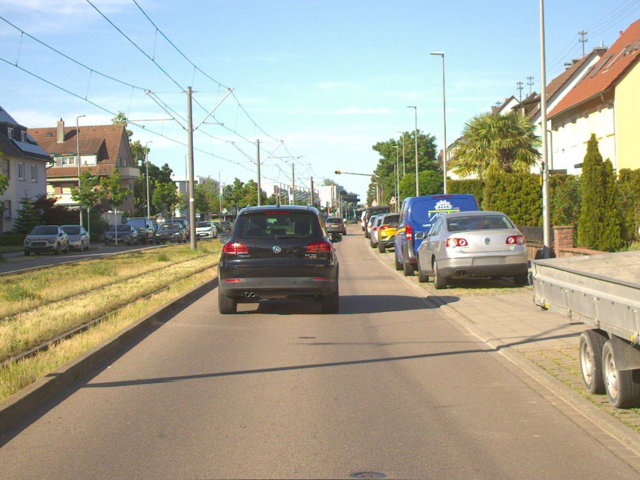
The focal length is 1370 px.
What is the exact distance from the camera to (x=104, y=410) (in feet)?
35.2

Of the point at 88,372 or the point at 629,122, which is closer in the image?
the point at 88,372

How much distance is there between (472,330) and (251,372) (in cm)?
532

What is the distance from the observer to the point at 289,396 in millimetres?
11511

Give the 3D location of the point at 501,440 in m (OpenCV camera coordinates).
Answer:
(1.24, 1.36, 9.42)

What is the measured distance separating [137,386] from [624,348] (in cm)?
446

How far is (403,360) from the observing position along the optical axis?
1437 centimetres

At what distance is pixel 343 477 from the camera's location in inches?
319

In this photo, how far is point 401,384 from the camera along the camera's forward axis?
489 inches

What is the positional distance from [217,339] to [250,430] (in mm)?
7133

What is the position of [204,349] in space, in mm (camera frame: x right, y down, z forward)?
(-1316, 1239, 15600)

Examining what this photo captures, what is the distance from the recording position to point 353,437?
951cm

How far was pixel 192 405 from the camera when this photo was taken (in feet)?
36.3

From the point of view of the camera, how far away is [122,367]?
1377 centimetres

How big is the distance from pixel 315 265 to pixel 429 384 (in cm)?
757

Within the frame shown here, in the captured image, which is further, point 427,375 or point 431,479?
point 427,375

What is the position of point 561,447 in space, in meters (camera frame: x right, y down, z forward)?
(1.61, 1.37, 9.15)

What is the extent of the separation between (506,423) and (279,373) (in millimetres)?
3704

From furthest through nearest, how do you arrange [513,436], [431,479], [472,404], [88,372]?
[88,372] → [472,404] → [513,436] → [431,479]

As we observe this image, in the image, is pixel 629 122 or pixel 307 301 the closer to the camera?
pixel 307 301

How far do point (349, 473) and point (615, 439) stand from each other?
7.33 feet

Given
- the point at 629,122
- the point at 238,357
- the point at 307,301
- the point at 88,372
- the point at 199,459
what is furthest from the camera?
the point at 629,122

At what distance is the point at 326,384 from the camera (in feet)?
40.6
